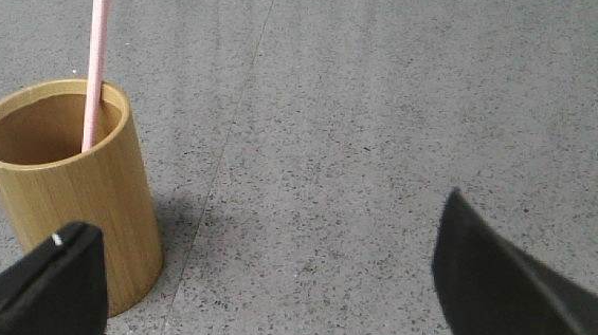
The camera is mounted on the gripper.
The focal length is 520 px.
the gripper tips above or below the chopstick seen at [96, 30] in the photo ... below
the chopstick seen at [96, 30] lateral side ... left
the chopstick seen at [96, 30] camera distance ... 30.4 cm
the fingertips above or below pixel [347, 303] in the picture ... above
